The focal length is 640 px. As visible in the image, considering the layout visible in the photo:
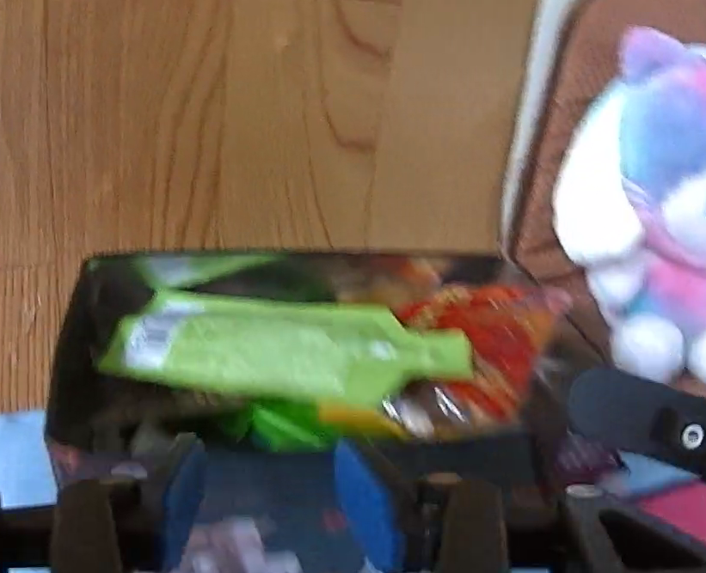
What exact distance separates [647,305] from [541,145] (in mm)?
115

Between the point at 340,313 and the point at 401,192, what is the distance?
13.4 centimetres

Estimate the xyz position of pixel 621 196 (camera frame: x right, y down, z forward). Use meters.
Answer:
(0.137, -0.046, 0.303)

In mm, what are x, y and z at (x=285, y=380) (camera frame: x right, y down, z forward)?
(-22, 32, 212)

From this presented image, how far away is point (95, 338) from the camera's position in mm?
222

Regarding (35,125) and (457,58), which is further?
(457,58)

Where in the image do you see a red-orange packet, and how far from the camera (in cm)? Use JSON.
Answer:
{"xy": [488, 327], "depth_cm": 25.5}

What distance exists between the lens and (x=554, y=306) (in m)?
0.27

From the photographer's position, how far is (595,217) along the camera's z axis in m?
0.31

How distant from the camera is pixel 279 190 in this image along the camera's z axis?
0.34m

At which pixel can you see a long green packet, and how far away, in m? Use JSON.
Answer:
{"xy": [264, 349], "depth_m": 0.228}

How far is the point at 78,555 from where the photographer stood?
0.07 m

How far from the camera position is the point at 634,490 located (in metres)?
0.29

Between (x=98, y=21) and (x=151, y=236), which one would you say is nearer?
(x=98, y=21)

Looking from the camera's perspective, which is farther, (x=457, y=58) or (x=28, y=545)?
(x=457, y=58)

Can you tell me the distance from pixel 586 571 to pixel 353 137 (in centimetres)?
29.4

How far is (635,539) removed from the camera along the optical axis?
3.29 inches

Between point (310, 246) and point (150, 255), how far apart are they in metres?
0.12

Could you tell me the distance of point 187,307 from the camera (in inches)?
9.88

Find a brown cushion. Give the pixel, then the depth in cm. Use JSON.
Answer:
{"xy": [590, 71], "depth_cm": 34.5}

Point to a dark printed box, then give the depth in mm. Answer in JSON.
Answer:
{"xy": [68, 387], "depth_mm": 185}
